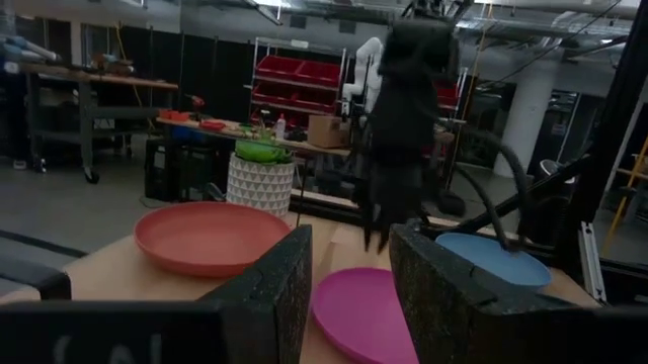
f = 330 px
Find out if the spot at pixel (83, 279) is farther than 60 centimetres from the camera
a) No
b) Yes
a)
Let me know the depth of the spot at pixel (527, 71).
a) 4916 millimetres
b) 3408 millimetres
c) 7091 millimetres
a)
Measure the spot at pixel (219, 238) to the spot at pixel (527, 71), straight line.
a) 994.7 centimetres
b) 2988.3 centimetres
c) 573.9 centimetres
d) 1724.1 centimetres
c)
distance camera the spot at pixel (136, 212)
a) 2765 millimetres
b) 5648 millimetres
a)
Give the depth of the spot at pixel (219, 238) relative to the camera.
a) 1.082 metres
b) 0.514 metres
b)
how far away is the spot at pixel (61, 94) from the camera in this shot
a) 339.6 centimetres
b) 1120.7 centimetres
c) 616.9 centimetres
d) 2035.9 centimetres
a)
